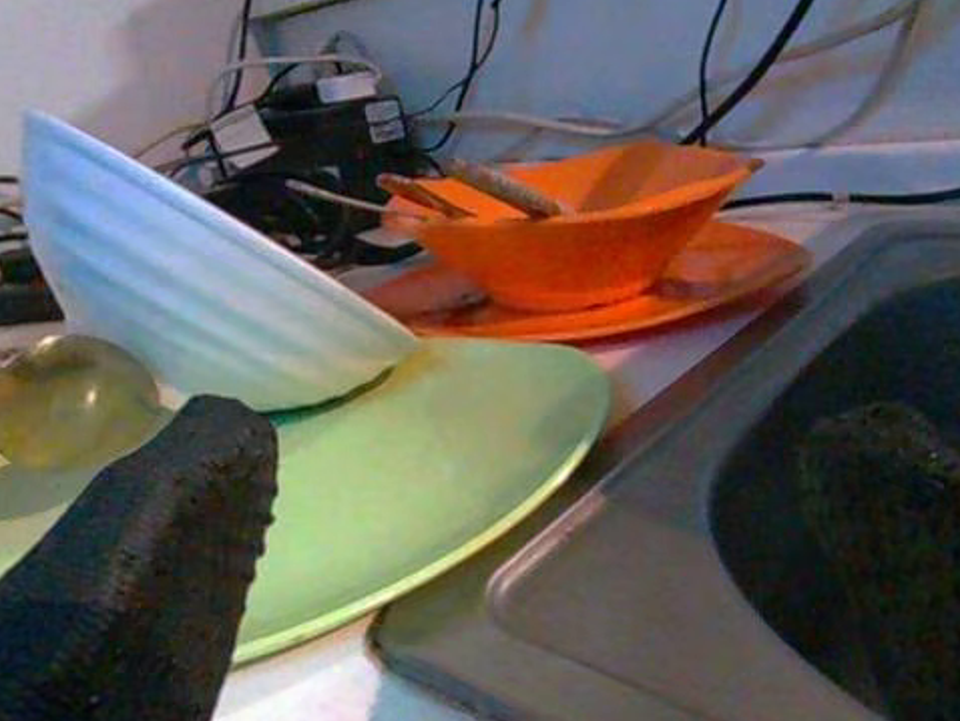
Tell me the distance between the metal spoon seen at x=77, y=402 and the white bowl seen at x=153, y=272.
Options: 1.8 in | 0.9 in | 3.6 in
1.8 in
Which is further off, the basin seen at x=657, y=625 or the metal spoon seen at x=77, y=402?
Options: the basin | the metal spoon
the metal spoon
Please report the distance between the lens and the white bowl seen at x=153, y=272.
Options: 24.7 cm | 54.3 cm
24.7 cm
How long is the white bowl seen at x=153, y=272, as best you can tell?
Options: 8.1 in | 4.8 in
4.8 in
